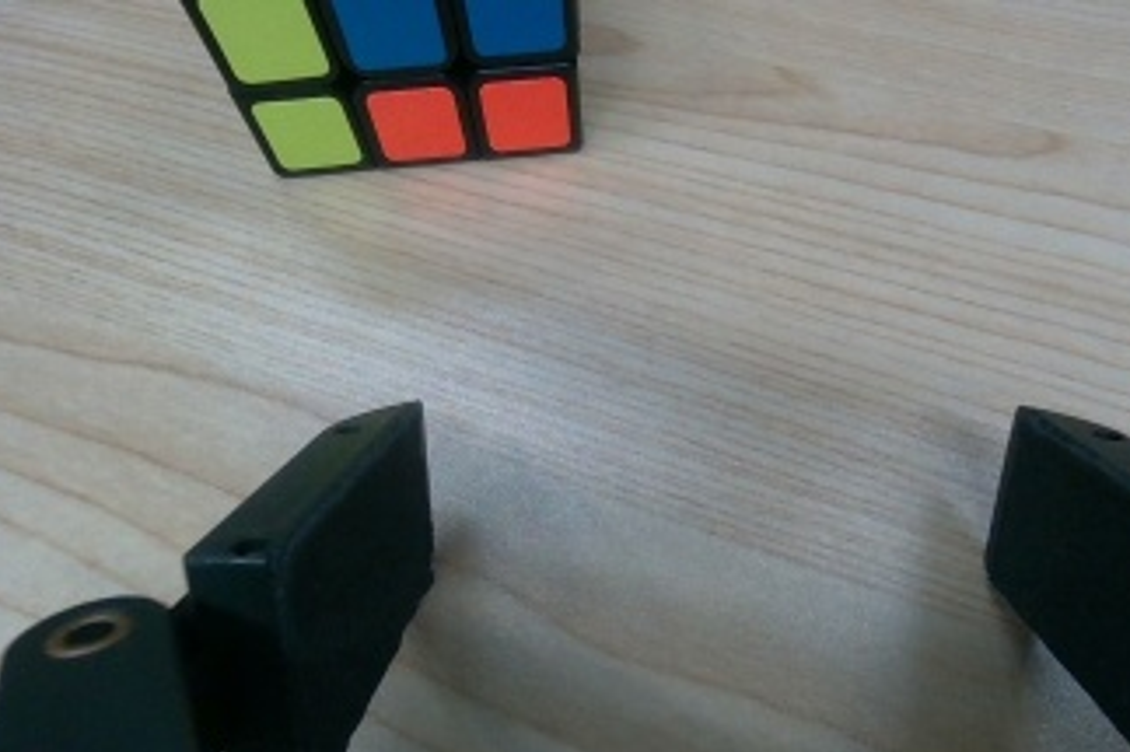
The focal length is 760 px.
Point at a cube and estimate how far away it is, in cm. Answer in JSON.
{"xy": [376, 82], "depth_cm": 12.0}
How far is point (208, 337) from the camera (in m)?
0.12
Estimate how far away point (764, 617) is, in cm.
9.8
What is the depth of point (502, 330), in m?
0.12
